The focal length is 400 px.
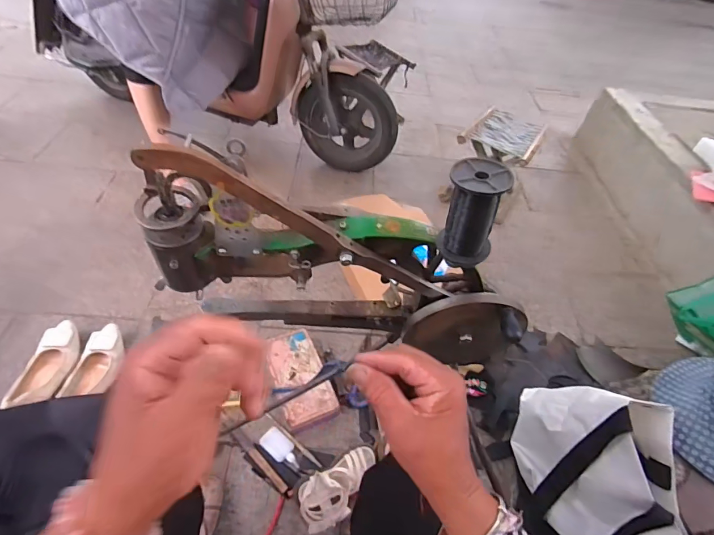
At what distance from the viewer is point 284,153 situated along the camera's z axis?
4.780 feet

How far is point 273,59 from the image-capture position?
3.849ft

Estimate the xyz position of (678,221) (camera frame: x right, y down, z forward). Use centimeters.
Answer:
(91.1, -13.0, 111.8)

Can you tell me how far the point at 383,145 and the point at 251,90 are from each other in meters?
0.438

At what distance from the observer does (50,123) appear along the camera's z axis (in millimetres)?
1397

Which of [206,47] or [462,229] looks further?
[206,47]

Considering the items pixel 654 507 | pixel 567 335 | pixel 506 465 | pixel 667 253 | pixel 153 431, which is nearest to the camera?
pixel 153 431

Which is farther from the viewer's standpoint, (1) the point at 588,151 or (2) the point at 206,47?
(1) the point at 588,151

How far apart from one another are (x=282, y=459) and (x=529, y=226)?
970 mm

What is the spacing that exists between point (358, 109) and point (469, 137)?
0.360 metres

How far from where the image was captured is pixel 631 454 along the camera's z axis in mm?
563

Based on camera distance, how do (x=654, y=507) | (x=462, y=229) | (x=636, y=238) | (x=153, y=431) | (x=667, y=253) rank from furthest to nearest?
1. (x=636, y=238)
2. (x=667, y=253)
3. (x=654, y=507)
4. (x=462, y=229)
5. (x=153, y=431)

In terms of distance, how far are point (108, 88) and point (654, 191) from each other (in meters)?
1.910

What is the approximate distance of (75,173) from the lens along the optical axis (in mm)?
1160

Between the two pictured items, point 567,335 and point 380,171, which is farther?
point 380,171

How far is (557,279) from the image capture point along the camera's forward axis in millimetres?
1093

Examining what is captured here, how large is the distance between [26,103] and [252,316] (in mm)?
1544

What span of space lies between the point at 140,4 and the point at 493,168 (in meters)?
1.002

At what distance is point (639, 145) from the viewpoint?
1.287 m

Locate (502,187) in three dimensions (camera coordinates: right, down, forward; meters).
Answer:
(0.128, -0.070, 0.352)

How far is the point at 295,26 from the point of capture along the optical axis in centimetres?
114.2

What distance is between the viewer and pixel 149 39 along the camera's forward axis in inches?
39.57

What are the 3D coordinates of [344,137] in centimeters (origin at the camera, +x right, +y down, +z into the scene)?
(-4.0, -44.2, 138.0)
